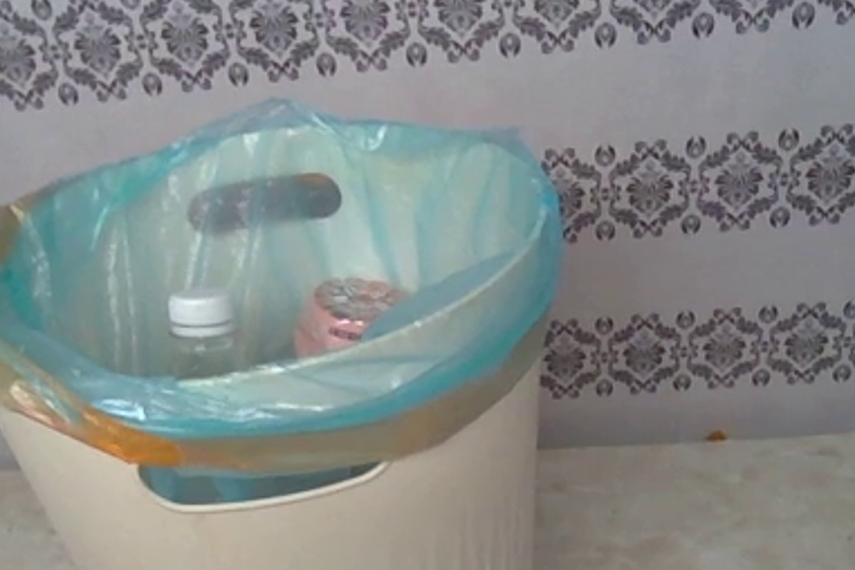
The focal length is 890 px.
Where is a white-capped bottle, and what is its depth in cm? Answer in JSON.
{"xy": [203, 324], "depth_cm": 41.8}
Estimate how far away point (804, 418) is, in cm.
69.3
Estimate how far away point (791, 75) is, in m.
0.557
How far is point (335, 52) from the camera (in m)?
0.571
